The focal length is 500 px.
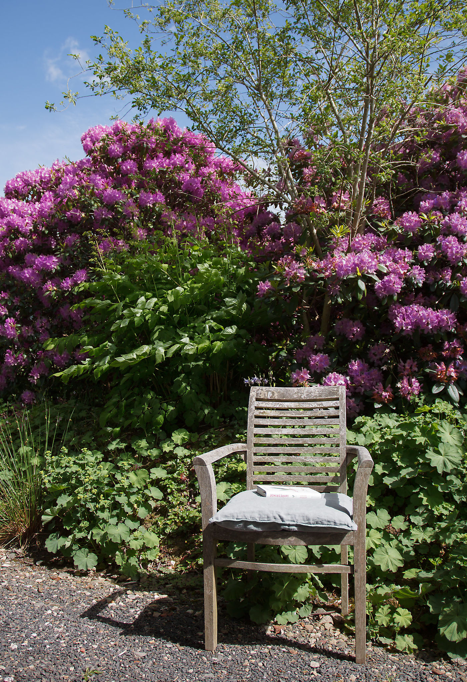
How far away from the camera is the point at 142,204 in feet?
17.8

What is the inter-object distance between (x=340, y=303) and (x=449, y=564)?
2.03 metres

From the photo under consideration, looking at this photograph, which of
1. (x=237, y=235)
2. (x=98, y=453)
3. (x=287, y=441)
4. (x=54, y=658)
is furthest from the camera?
(x=237, y=235)

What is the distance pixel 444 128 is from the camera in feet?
13.4

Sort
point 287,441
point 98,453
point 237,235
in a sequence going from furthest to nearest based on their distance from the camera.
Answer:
point 237,235 > point 98,453 > point 287,441

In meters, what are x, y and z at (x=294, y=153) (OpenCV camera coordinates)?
(0.55, -1.67, 4.46)

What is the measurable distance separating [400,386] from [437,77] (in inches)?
97.1

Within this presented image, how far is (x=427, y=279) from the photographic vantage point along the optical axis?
3.57 m

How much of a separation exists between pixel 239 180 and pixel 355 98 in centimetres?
162

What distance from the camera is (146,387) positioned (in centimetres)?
412

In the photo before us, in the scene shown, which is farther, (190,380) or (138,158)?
(138,158)

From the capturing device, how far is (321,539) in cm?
198

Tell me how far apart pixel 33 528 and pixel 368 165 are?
12.0 ft

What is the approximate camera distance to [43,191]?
19.9ft

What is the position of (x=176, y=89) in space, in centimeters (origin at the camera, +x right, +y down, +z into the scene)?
(-48, -211, 420)

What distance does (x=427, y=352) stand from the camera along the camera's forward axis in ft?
11.6

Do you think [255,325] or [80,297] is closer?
[255,325]

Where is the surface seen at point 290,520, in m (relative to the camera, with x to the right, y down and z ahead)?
(0.22, 0.71, 1.97)

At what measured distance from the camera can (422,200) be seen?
410 cm

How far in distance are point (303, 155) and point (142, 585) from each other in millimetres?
3595

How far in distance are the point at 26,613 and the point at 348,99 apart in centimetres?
406

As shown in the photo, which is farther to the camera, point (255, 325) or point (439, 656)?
point (255, 325)

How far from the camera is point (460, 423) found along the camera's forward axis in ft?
9.97
